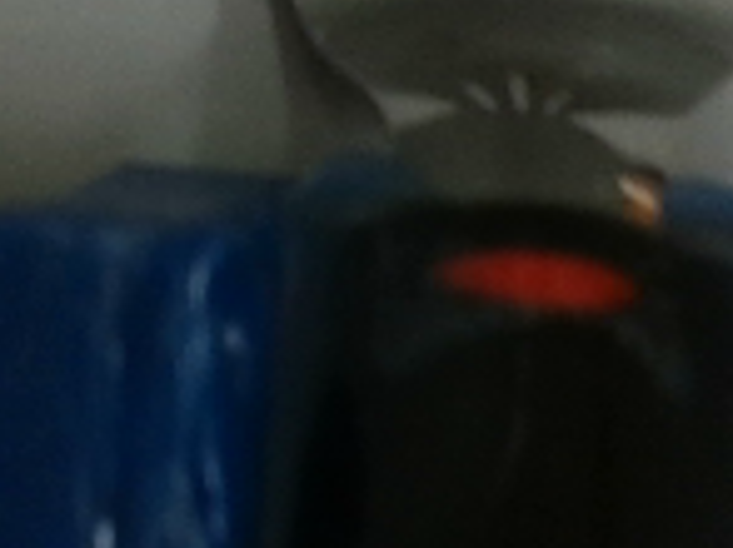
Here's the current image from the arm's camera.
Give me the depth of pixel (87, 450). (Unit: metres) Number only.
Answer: 0.060
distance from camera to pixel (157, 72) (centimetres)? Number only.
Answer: 11.3
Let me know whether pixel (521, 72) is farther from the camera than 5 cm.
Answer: Yes.
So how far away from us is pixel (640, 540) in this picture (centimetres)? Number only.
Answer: 6.4
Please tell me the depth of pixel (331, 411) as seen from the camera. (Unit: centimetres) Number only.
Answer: 7.1
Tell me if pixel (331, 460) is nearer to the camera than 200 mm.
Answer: Yes.
